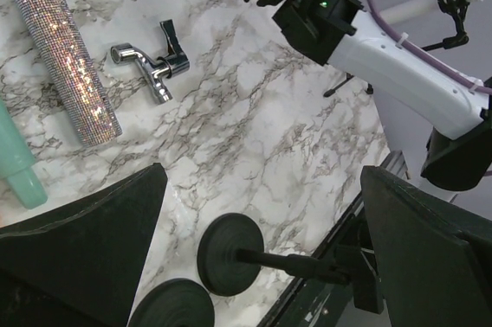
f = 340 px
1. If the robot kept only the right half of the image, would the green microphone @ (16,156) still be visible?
no
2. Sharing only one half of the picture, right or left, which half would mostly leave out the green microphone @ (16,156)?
right
